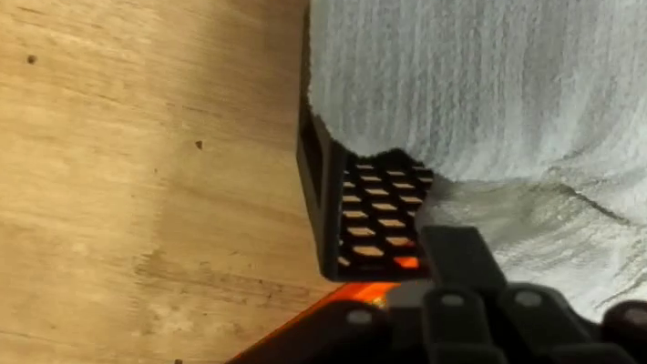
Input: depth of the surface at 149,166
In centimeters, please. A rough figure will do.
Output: roughly 36 cm
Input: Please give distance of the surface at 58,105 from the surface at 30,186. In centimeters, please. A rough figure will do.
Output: roughly 5 cm
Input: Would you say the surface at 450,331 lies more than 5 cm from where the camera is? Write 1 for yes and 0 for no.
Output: 1
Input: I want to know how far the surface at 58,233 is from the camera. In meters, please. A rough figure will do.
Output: roughly 0.37 m
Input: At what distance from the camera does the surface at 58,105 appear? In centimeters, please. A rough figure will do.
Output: roughly 35 cm
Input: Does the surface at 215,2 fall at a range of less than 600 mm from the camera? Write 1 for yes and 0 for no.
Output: 1
